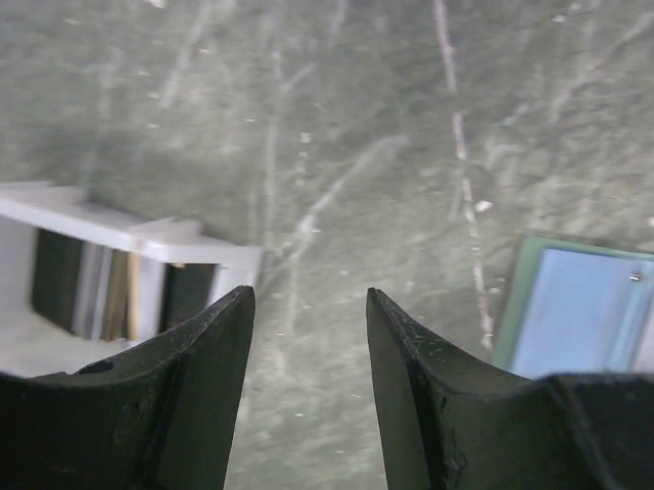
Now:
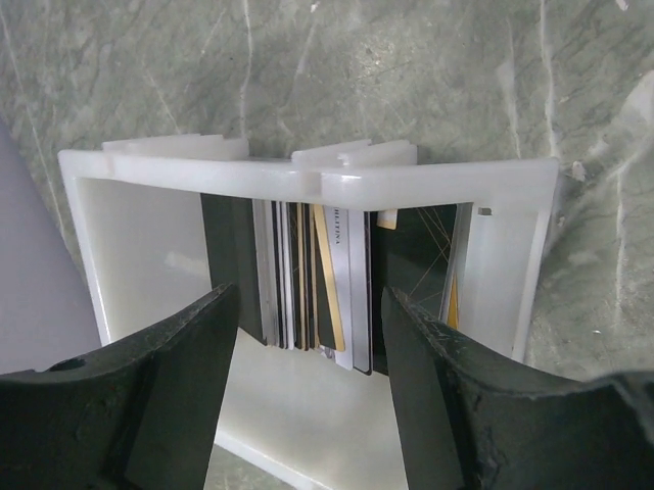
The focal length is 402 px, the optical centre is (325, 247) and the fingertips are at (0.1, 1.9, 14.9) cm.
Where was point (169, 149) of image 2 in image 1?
[35, 199]
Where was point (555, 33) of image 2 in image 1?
[275, 186]
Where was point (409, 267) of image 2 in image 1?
[185, 293]
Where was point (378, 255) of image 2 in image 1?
[171, 283]
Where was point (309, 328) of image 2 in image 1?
[112, 326]
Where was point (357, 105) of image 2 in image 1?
[170, 190]
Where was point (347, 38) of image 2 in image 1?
[171, 151]
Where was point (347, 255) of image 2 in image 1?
[151, 280]
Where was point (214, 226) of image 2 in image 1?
[47, 252]
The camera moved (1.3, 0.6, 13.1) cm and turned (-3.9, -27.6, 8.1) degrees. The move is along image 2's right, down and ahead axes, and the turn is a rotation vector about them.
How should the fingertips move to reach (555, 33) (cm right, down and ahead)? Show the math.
In image 1: (275, 186)
Lens distortion: small
With the camera's turn undone = (275, 186) rotated by (3.9, 27.6, -8.1) degrees = (464, 147)
Parallax in y = 147 - 33 = 114 px
Pixels from centre = 147 - 247 = -100 px
Depth = (focal length × move down - pixels from centre × move ahead) / parallax = (402 × 0.6 - (-100) × 13.1) / 114 = (241.2 - (-1310)) / 114 = 1551.2 / 114 = 13.6 cm
Right of the camera ≈ 7.9 cm
Down from the camera ≈ -7.4 cm
Offset = (right, down, depth) - fingertips = (7.9, -7.4, 13.6) - (0.1, 1.9, 14.9) = (7.8, -9.3, -1.3) cm
Would the fingertips close on that exact spot? no
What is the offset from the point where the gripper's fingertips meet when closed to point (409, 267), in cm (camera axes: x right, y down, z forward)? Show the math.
In image 1: (185, 293)
Lens distortion: small, but the point shifts too little to triangulate reliably
Depth ≈ 16.9 cm
Right of the camera = (x - centre x) × depth / focal length = (409 - 325) × 16.9 / 402 = 3.5 cm
Down from the camera = (y - centre y) × depth / focal length = (267 - 247) × 16.9 / 402 = 0.8 cm
Offset = (right, down, depth) - fingertips = (3.5, 0.8, 16.9) - (0.1, 1.9, 14.9) = (3.4, -1.1, 2.0) cm
Would the fingertips close on that exact spot? no
